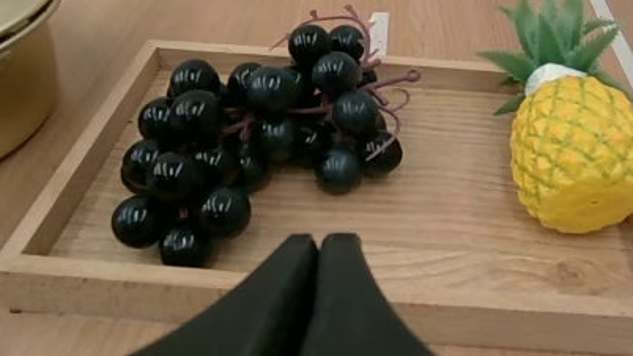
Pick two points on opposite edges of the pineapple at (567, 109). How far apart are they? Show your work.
Physical size ≈ 10.6 cm
Edges: (536, 9), (603, 226)
Size in the image = sqrt((603 - 536)^2 + (226 - 9)^2) = 227 px
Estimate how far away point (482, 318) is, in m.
0.221
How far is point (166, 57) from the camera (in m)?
0.343
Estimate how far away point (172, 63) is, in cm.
34.4
